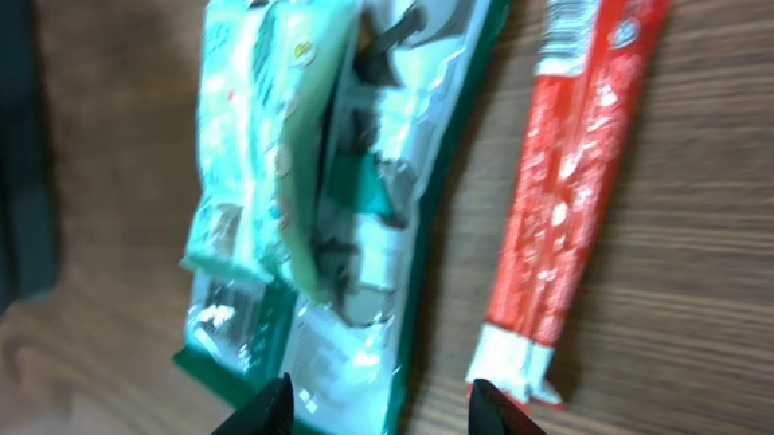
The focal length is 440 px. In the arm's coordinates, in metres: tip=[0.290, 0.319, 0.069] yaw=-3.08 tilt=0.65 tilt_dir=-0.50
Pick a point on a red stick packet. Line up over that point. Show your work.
Red stick packet: pixel (601, 36)
Spot straight below the gripper: (482, 326)
Gap right in the picture ≈ 0.033 m
Gap up in the picture ≈ 0.090 m
Picture right, in the arm's axes = (cos(yaw), sin(yaw)) = (cos(-3.08), sin(-3.08)) = (-0.998, -0.062)
Picture up, in the arm's axes = (-sin(yaw), cos(yaw)) = (0.062, -0.998)
Move = gap right × picture right + gap up × picture up = 0.033 × (-0.998, -0.062) + 0.090 × (0.062, -0.998) = (-0.027, -0.092) m
Target = tip + move = (0.290, 0.319) + (-0.027, -0.092) = (0.263, 0.227) m
Distance to move = √((-0.027)² + (-0.092)²) = 0.096 m
Already lined up (within 0.02 m)? 0.096 ≥ 0.02, so no
